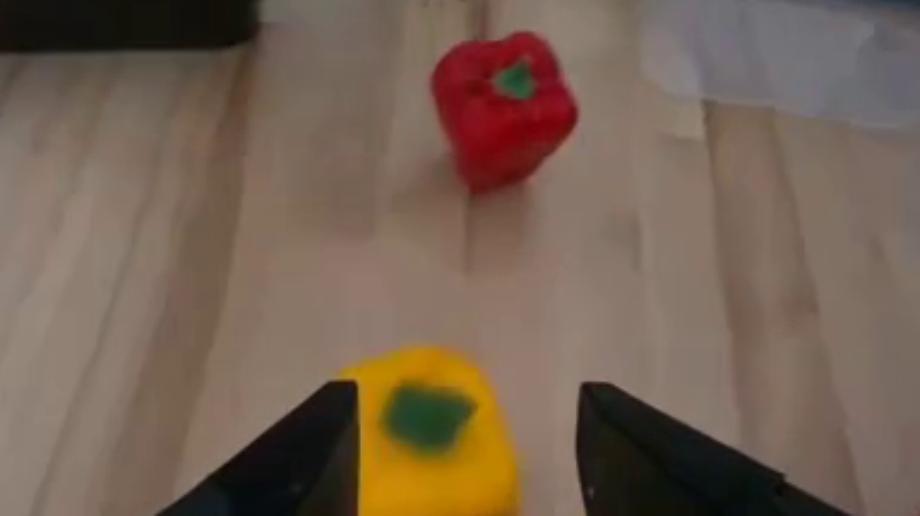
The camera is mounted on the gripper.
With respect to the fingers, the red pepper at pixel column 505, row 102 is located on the right.
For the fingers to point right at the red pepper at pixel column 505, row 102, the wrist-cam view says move up.
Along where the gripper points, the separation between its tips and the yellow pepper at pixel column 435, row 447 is 12.9 cm.
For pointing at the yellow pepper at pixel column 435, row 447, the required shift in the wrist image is down.
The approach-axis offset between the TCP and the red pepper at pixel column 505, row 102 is 27.0 cm.
